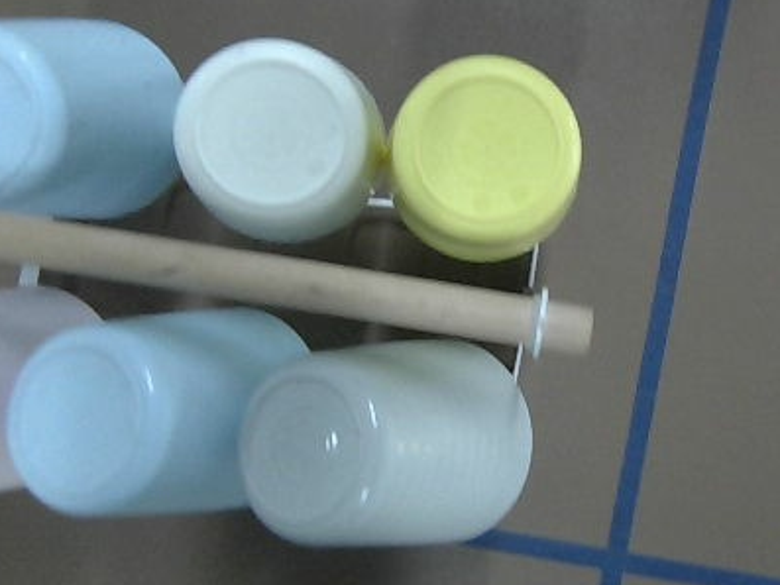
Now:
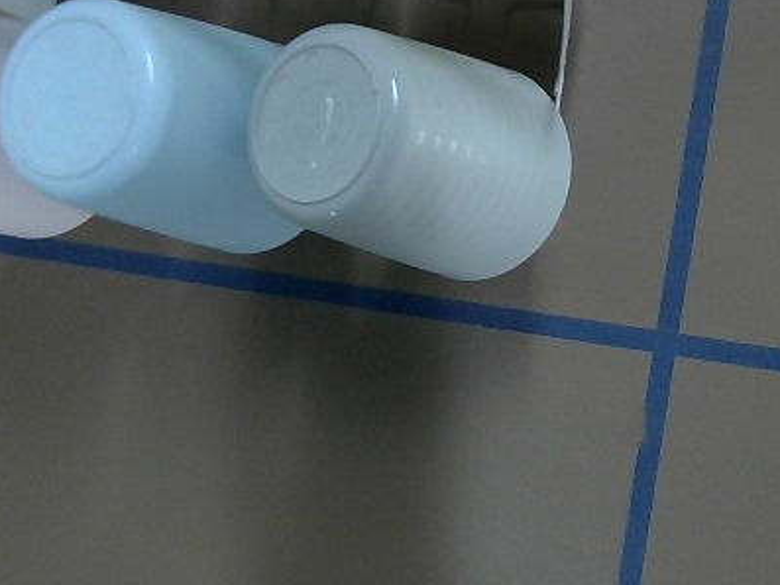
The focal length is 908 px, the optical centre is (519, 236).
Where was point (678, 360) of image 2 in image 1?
[625, 577]
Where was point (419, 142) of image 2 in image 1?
[394, 473]
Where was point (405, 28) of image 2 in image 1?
[382, 258]
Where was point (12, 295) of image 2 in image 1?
out of view
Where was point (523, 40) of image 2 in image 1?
[491, 272]
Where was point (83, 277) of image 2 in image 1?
hidden
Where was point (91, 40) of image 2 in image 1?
[100, 371]
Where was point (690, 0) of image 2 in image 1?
[646, 241]
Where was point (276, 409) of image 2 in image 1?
out of view
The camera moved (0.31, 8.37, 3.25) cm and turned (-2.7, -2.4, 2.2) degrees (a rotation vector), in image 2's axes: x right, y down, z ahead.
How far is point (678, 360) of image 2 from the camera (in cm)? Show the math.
Same point in image 1: (625, 577)
Lens distortion: small
Corrected for the turn = (625, 577) rotated by (2.7, 2.4, -2.2) degrees = (674, 526)
Disparity in y = 526 - 360 = 166 px
Pixels from centre = 526 - 236 = 290 px
Depth = (focal length · move down - pixels from centre · move ahead) / disparity = (908 · 8.37 - 290 · 3.25) / 166 = (7599.96 - 942.5) / 166 = 6657.46 / 166 = 40.1 cm
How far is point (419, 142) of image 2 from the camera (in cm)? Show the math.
Same point in image 1: (394, 473)
Lens distortion: small
Corrected for the turn = (394, 473) rotated by (2.7, 2.4, -2.2) degrees = (442, 431)
Disparity in y = 431 - 142 = 289 px
Pixels from centre = 431 - 236 = 195 px
Depth = (focal length · move down - pixels from centre · move ahead) / disparity = (908 · 8.37 - 195 · 3.25) / 289 = (7599.96 - 633.75) / 289 = 6966.21 / 289 = 24.1 cm
